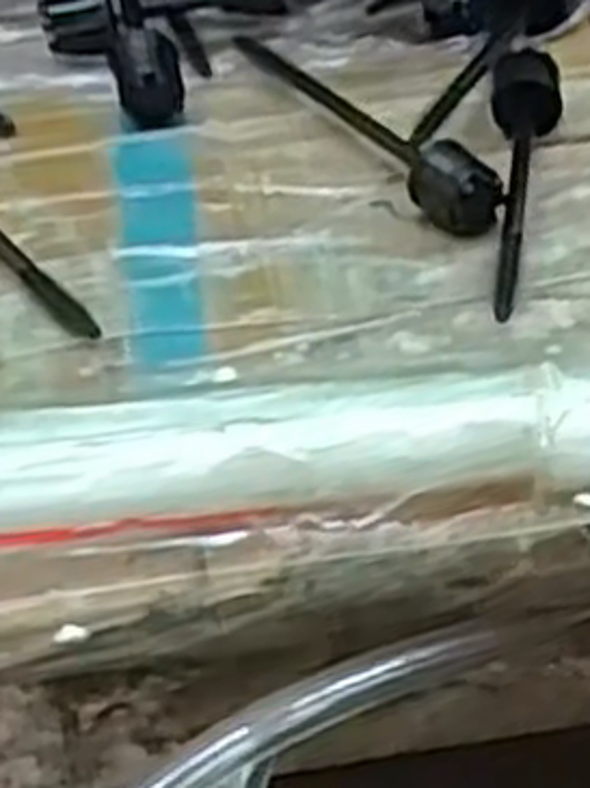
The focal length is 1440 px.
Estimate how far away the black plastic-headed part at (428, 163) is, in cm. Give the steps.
Edge pixels: (242, 34), (468, 237)
Real span ~ 6.6 cm
Span in the image = sqrt((468 - 242)**2 + (237 - 34)**2) = 304 px
Depth = focal length * real span / span in the image = 1440 * 6.6 / 304 = 31.3 cm
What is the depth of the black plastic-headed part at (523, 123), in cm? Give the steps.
Edge pixels: (510, 50), (508, 319)
Real span ~ 5.6 cm
Span in the image = sqrt((510 - 508)**2 + (319 - 50)**2) = 269 px
Depth = focal length * real span / span in the image = 1440 * 5.6 / 269 = 30.0 cm
